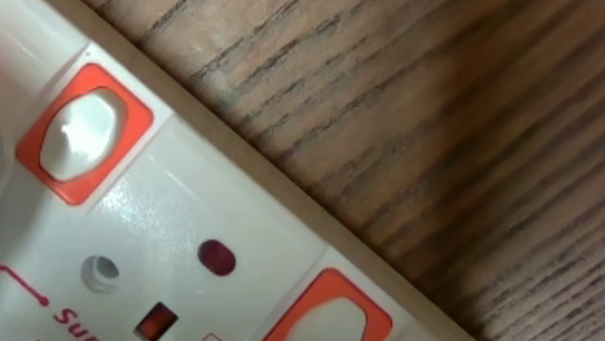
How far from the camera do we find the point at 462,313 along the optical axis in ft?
0.426

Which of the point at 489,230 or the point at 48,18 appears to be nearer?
the point at 48,18

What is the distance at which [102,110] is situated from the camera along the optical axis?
4.08 inches

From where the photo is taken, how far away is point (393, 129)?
4.84 inches

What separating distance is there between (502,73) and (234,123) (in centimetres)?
5.0

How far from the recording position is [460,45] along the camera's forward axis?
0.119 meters

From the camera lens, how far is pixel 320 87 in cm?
12.2

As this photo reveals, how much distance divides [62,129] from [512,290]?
0.091 m

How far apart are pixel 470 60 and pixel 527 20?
0.011m

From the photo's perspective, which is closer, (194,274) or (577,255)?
(194,274)

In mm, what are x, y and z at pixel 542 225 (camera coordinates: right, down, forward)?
(44, 10, 125)

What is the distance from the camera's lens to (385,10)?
0.389 feet

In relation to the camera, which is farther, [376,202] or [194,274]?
[376,202]

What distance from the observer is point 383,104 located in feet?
0.401

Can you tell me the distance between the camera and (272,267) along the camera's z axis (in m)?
0.107

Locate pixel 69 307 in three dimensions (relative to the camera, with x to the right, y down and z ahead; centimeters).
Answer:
(-4.2, 2.5, 10.7)

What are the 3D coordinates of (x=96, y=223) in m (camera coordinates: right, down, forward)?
(-0.036, 0.009, 0.104)

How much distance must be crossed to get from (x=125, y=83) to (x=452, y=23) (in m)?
0.059

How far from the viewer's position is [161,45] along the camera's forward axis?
0.402 ft

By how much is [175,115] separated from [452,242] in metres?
0.060
